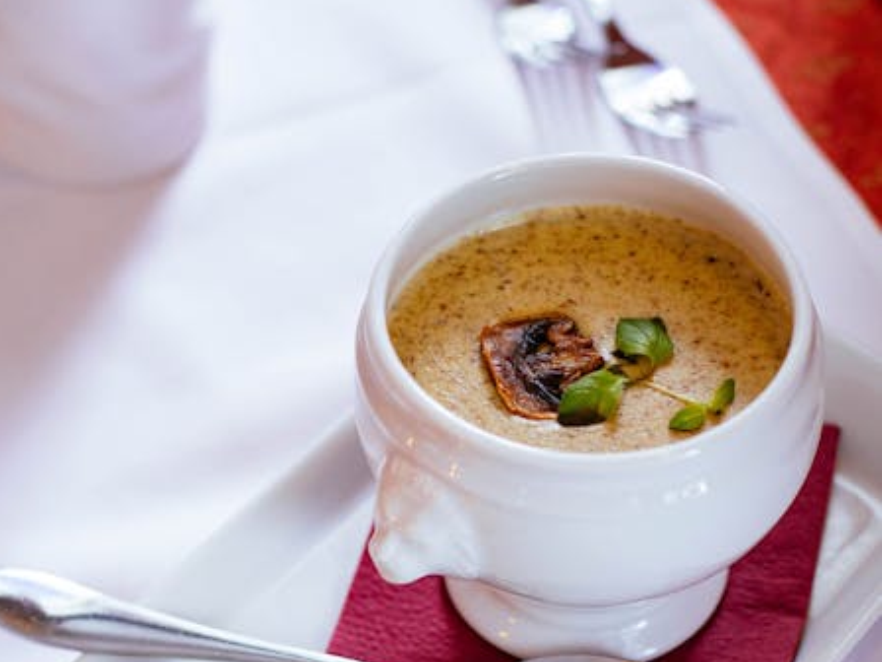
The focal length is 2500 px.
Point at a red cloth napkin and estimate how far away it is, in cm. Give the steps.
Location: (707, 659)
Opposite edges: (333, 651), (806, 599)
Apparent size = √((806 - 333)² + (651 - 599)²) = 476 px
Real size ≈ 12.6 cm
Distance from the camera = focal length × real size / apparent size = 2500 × 12.6 / 476 = 66.2 cm
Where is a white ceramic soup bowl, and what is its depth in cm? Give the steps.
Location: (577, 505)
Opposite edges: (550, 651), (625, 158)
Apparent size = √((625 - 550)² + (651 - 158)²) = 499 px
Real size ≈ 11.9 cm
Distance from the camera = focal length × real size / apparent size = 2500 × 11.9 / 499 = 59.6 cm
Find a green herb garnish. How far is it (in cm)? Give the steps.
Location: (632, 371)
Opposite edges: (567, 385), (733, 383)
Apparent size = √((733 - 567)² + (385 - 383)²) = 166 px
Real size ≈ 4.0 cm
Distance from the camera = focal length × real size / apparent size = 2500 × 4.0 / 166 = 60.2 cm
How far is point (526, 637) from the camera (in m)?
0.65
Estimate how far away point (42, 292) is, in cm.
76.6
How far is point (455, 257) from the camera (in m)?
0.65
